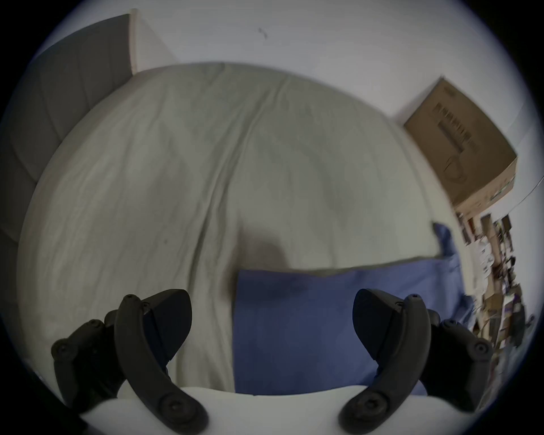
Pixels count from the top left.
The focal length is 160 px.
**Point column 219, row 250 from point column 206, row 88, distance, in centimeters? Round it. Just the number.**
38

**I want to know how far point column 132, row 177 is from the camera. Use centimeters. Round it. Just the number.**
15

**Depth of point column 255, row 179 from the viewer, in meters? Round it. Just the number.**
0.19

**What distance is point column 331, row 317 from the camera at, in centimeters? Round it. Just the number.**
14

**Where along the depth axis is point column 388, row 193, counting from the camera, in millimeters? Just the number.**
257

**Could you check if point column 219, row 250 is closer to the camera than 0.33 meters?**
yes

